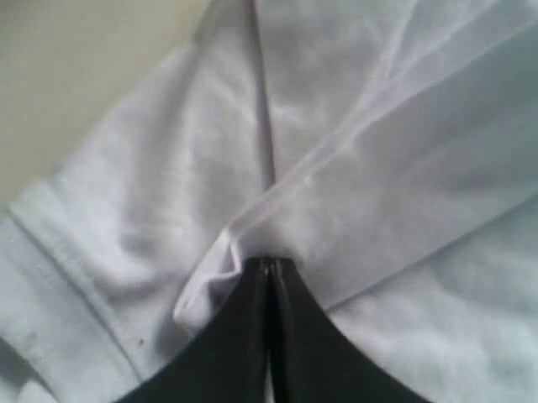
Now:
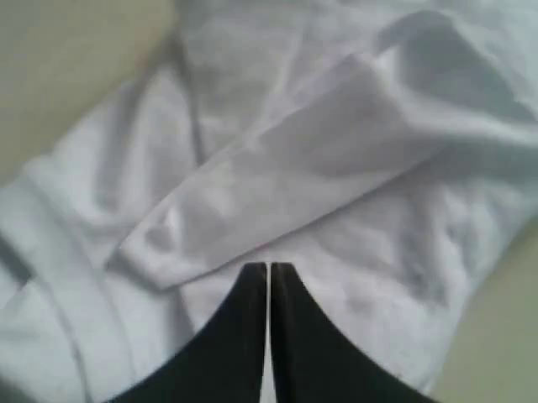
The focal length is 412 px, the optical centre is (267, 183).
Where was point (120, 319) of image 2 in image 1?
out of view
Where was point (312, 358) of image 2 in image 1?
on the gripper
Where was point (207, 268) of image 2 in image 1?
hidden
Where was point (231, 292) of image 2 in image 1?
on the gripper
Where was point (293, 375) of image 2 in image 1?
on the gripper
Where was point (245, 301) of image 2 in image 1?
on the gripper
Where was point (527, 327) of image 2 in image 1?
out of view
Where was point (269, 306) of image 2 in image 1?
on the gripper
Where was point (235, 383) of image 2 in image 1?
on the gripper
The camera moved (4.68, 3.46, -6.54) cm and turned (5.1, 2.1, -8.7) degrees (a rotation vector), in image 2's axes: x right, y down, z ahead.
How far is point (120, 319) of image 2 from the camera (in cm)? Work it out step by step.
In image 1: out of view, so can't triangulate
Depth by eye ≈ 17.2 cm
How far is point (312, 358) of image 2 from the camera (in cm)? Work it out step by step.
In image 1: it moves with the camera, so can't triangulate
Depth by eye ≈ 7.1 cm
